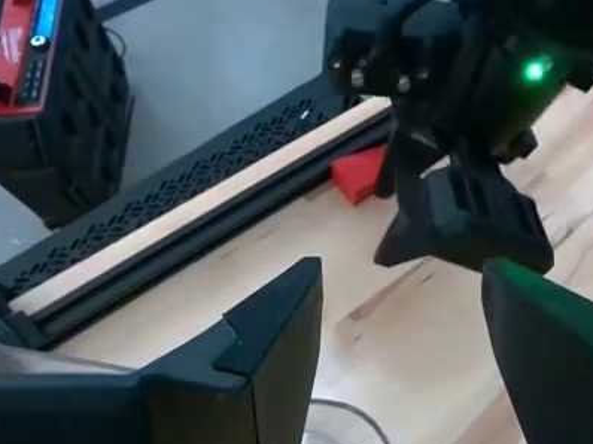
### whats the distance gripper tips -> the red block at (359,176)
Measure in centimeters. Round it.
26cm

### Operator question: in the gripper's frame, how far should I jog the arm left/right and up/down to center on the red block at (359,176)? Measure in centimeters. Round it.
1cm left / 5cm down

